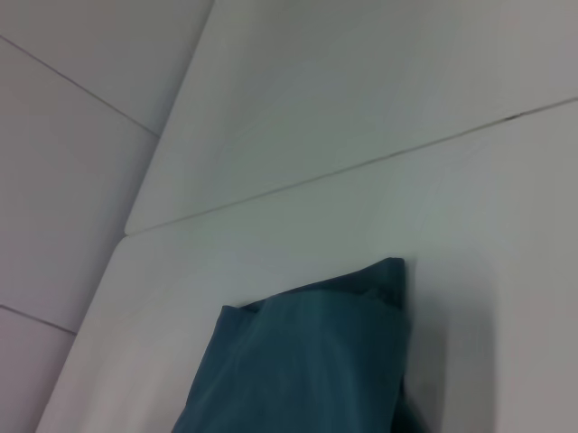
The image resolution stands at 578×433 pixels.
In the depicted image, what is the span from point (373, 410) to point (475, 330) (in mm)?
90

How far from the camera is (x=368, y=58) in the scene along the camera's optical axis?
0.597 meters

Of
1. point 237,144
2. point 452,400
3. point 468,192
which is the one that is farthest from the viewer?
point 237,144

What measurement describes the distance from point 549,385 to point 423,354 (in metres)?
0.088

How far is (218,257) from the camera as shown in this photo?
0.645 metres

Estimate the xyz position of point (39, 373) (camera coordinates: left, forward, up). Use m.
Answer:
(0.403, 0.873, -0.245)

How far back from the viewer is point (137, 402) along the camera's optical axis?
630 mm

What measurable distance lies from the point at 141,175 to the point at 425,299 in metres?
0.701

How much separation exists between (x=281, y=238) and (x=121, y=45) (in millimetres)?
578

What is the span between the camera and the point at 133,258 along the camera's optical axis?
0.837 metres

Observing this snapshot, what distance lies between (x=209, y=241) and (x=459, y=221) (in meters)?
0.357

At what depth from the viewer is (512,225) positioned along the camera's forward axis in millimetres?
370

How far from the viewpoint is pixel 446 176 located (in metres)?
0.434

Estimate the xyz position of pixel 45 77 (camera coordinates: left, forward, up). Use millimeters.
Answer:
(390, 868, 223)

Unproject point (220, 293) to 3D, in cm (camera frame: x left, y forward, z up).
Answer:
(8.1, 60.4, -8.2)

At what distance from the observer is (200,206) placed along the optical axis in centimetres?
74.5

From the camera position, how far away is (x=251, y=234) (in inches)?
24.08

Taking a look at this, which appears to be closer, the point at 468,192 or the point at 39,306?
the point at 468,192

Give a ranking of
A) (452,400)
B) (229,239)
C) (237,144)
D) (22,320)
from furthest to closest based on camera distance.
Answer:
(22,320)
(237,144)
(229,239)
(452,400)

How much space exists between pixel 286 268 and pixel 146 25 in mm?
650

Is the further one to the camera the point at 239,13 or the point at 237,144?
the point at 239,13

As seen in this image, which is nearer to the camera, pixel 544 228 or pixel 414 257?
pixel 544 228

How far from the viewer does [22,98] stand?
2.772ft
